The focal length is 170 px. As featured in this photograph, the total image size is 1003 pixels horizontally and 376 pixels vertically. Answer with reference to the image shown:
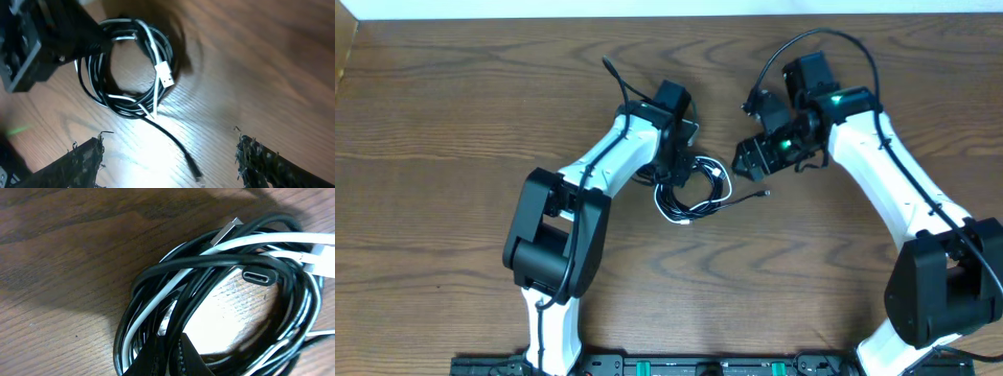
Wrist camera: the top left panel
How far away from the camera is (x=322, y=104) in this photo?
0.527 feet

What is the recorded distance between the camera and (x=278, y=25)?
16.4 centimetres

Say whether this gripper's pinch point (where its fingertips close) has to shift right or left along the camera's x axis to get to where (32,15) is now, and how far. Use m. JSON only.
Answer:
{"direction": "left", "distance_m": 0.088}

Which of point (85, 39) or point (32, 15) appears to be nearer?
point (32, 15)

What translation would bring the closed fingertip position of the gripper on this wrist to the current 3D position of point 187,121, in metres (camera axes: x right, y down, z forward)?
(0.027, 0.000, 0.116)

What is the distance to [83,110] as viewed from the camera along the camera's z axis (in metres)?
0.269

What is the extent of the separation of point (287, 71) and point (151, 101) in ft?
0.485

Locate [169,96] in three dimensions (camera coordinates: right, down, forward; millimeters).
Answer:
(4, 4, 214)

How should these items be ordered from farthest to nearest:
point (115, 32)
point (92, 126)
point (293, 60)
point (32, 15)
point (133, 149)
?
point (92, 126), point (133, 149), point (115, 32), point (293, 60), point (32, 15)

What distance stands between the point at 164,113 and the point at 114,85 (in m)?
0.082

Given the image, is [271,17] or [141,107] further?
[141,107]

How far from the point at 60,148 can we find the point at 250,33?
34.3 centimetres

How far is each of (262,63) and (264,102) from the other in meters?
0.040

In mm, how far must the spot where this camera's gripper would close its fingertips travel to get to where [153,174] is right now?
166

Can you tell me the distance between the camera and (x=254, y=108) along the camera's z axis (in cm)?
18.2

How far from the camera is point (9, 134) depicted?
0.352 m

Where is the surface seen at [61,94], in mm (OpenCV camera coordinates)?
(-174, 2, 282)

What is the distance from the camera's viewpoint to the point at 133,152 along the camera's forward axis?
0.808ft

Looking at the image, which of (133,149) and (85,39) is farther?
(133,149)

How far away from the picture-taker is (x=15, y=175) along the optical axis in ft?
1.130

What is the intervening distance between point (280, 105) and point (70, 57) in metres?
0.222

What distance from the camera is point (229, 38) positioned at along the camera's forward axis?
0.594 ft

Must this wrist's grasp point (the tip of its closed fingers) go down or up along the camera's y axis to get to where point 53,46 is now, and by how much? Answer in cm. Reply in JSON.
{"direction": "up", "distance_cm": 6.7}

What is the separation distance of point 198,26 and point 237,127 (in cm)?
12.2

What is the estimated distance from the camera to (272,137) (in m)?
0.180

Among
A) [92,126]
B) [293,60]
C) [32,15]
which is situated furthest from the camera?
[92,126]

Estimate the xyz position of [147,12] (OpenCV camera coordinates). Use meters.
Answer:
(-0.022, -0.100, 0.209)
